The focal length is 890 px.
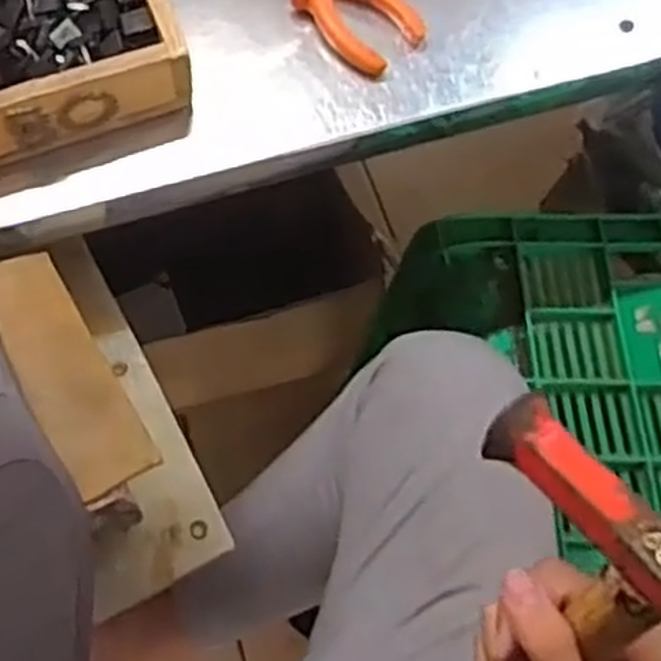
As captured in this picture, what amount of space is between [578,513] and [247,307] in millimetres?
870

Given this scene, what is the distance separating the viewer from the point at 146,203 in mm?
683

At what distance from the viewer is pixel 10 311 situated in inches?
19.39

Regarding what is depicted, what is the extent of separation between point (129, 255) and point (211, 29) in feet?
2.14

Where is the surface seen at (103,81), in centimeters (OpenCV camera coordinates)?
(-14.1, -15.5, 52.8)

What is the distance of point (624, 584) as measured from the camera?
1.239 ft

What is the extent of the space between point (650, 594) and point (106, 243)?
986mm

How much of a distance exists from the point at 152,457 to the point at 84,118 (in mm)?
219

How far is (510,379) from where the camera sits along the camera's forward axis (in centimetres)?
70.2

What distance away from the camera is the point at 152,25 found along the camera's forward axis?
1.778 ft

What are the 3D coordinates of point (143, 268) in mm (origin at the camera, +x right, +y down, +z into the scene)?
(-266, -89, 1233)

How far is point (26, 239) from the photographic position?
2.110 feet

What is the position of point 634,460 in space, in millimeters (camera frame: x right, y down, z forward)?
(232, 95, 782)

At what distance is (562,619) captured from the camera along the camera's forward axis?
0.41 metres

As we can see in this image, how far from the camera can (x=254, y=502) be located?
79.2 cm

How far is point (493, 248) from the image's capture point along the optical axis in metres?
0.82
